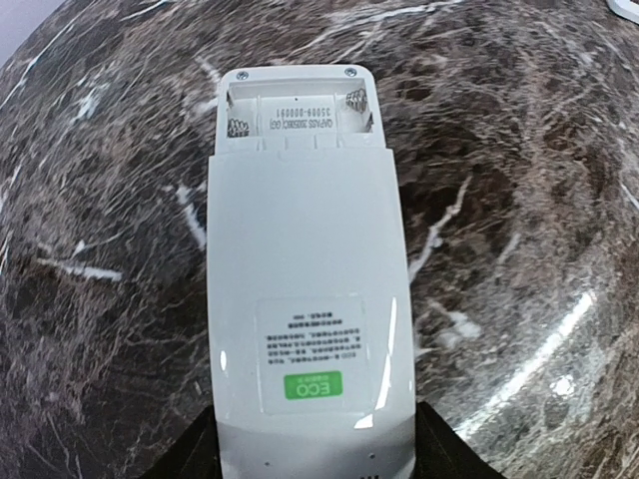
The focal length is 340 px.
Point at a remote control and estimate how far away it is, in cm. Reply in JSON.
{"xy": [304, 299], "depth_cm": 8.7}
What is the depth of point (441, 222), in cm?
14.6
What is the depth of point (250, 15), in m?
0.196
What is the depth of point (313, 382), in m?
0.082
